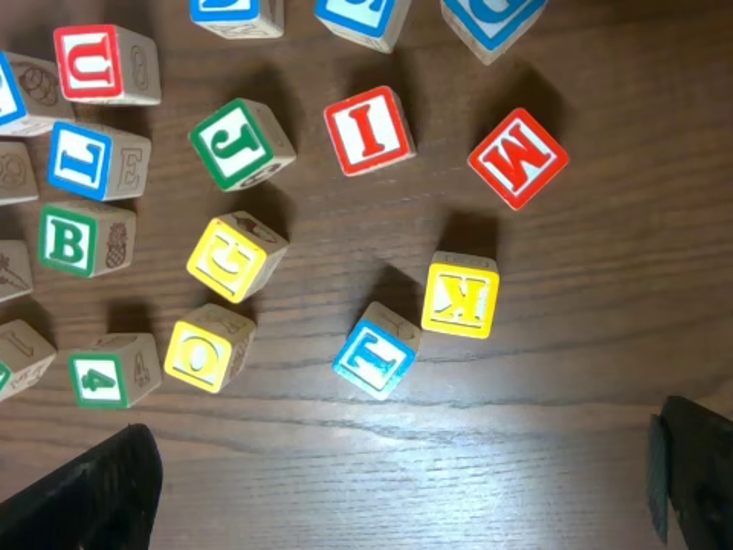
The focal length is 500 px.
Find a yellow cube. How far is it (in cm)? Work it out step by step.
Pixel: (238, 251)
Edge pixels: (212, 289), (258, 222)
Apparent size = sqrt((258 - 212)^2 + (289 - 222)^2) = 81 px
Real size: about 3.8 cm
Distance = focal length * real size / apparent size = 500 * 3.8 / 81 = 23.5 cm
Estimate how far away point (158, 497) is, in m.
0.10
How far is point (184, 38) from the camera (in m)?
0.24
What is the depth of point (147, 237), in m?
0.26
